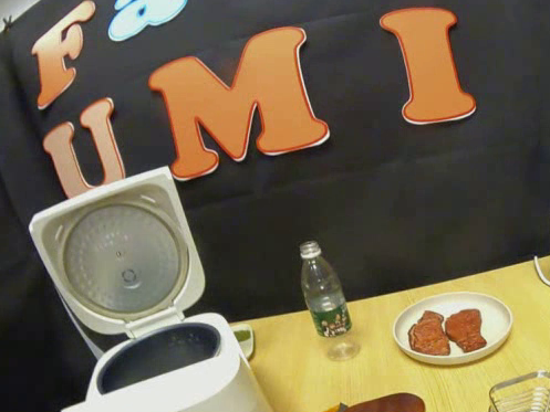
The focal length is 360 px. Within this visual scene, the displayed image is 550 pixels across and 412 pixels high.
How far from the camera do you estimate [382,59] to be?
65.7 centimetres

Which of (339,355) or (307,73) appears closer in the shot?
(339,355)

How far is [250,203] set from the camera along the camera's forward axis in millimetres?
778

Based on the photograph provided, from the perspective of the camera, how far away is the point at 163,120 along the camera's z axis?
0.769 metres

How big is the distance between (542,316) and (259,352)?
52.5 centimetres

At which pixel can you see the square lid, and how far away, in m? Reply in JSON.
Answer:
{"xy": [118, 255], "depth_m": 0.494}

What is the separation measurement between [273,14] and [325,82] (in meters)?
0.223

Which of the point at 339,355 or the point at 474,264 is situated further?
the point at 474,264

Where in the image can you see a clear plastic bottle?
(324, 288)

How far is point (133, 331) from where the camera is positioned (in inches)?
20.05

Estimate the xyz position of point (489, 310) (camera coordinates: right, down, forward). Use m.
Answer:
(0.355, 0.197, 0.488)

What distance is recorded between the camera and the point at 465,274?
715 mm

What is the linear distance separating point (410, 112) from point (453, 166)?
16.1 centimetres

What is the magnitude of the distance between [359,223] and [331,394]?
41.9 centimetres

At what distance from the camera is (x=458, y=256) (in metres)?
0.710

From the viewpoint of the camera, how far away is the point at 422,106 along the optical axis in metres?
0.663

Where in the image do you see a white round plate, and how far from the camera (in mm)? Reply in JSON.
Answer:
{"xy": [494, 318], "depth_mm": 464}

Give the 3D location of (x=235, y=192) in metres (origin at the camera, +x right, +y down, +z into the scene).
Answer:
(-0.089, -0.034, 0.780)

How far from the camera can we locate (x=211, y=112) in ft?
2.426

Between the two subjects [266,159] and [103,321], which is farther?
[266,159]

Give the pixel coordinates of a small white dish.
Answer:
[241, 340]
